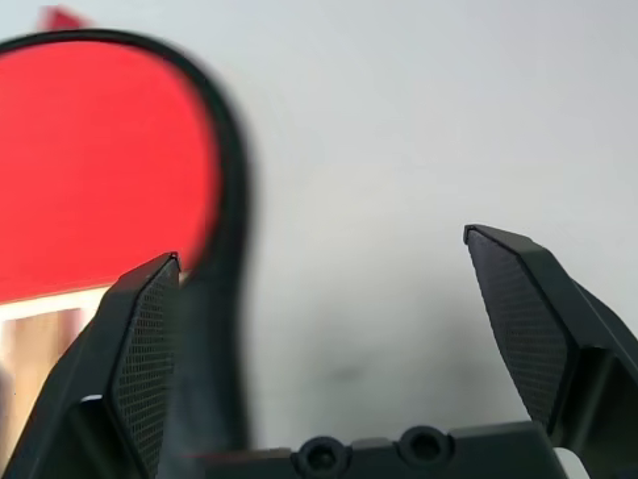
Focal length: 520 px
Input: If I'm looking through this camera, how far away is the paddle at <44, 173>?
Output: Approximately 23.4 cm.
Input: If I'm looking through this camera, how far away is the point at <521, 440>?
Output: Approximately 6.8 cm.
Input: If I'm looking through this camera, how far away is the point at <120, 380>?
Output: Approximately 8.8 cm.
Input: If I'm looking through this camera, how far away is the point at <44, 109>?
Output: Approximately 24.6 cm.
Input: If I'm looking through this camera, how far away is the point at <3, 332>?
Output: Approximately 21.0 cm.
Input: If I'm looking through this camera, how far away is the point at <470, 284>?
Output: Approximately 23.5 cm.
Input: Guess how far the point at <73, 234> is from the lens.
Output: Approximately 22.5 cm.
